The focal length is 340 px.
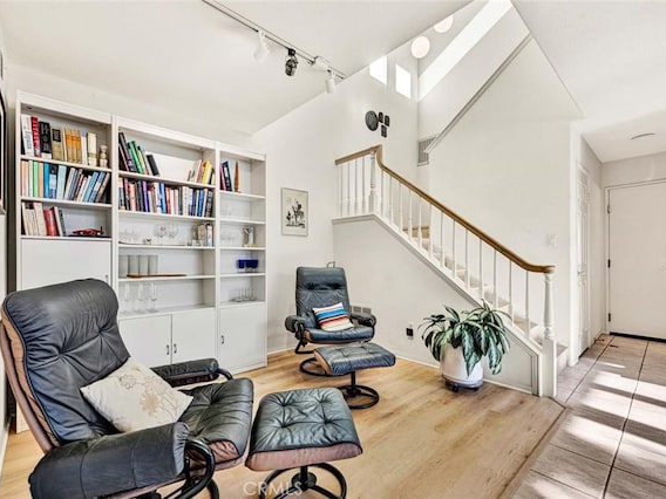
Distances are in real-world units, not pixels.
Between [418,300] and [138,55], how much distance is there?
3.21m

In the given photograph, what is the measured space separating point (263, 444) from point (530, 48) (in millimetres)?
4572

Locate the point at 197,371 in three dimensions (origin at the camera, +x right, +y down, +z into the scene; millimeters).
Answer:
(-743, 672, 1873)

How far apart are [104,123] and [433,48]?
5.63 meters

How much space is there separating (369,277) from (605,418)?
97.3 inches

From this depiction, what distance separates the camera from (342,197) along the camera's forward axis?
15.6 ft

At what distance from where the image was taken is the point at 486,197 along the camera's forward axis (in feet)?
13.7

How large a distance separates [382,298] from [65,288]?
3127mm

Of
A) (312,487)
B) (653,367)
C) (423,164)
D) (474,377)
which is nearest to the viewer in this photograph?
(312,487)

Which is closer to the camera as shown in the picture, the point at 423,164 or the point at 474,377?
the point at 474,377

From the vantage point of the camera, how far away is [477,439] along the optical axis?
2143mm

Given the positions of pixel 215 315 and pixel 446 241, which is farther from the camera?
pixel 446 241

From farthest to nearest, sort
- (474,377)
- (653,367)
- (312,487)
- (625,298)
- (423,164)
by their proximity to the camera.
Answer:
(423,164), (625,298), (653,367), (474,377), (312,487)

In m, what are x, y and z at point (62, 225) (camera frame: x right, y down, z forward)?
(-1.99, -0.18, 2.51)

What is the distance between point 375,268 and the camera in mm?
4133

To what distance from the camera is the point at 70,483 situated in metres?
1.10

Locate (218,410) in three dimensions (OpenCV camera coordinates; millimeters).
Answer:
(-541, 762, 1615)

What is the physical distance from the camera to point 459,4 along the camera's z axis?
74.2 inches

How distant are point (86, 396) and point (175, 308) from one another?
1.80 metres

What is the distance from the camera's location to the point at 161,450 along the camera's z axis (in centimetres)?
114

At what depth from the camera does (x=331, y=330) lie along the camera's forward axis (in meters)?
3.36

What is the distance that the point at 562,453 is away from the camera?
199 centimetres

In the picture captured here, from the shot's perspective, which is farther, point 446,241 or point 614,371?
point 446,241
